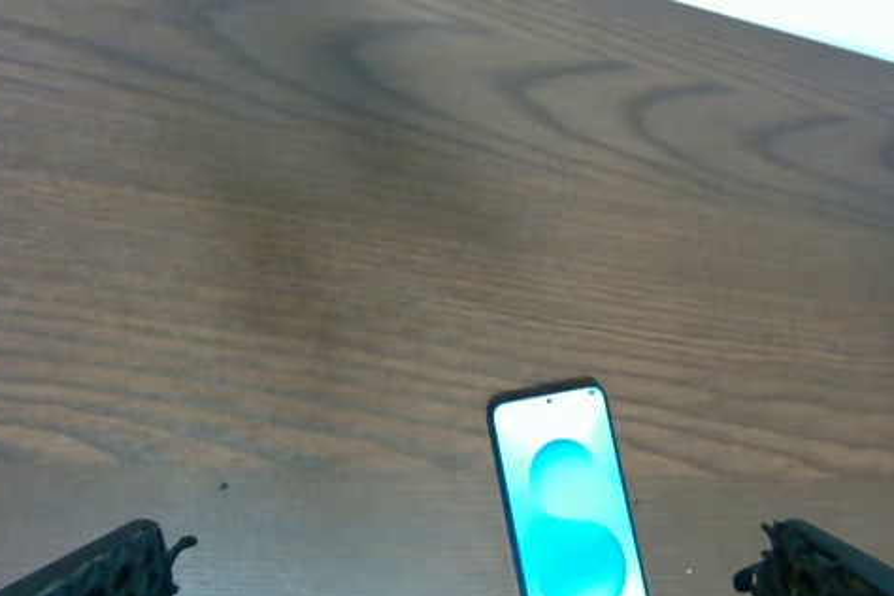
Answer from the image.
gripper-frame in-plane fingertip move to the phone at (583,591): Right: 6.9cm, down: 20.6cm
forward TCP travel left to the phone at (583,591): 17.6cm
